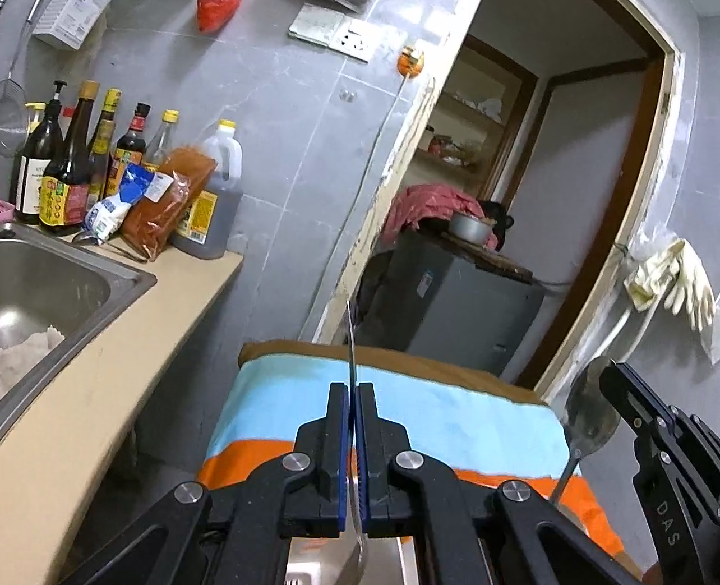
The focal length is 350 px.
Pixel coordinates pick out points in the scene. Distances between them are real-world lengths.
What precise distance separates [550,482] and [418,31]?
32.52 inches

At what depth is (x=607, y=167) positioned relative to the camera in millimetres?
1088

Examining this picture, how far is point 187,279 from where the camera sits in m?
0.494

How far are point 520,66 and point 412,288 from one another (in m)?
1.644

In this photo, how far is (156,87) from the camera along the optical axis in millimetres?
530

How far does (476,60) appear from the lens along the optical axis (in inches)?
66.83

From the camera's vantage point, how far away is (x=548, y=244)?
138.2 centimetres

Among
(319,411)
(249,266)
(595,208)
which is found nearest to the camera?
(319,411)

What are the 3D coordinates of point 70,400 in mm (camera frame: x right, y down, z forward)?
(-244, 89, 204)

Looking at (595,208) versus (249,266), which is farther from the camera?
(595,208)

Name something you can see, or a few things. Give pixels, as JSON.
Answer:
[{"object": "steel spoon", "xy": [351, 341]}, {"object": "sink", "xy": [19, 296]}]

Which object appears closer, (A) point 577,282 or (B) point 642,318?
(B) point 642,318

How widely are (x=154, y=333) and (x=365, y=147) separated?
1.674 ft

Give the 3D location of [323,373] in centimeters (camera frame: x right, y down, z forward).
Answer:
(-4.3, 9.6, 40.0)

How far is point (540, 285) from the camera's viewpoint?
4.219ft

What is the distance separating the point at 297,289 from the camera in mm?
732

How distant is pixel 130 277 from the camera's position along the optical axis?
41.6 cm

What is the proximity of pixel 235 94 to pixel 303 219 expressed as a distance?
29.8 cm
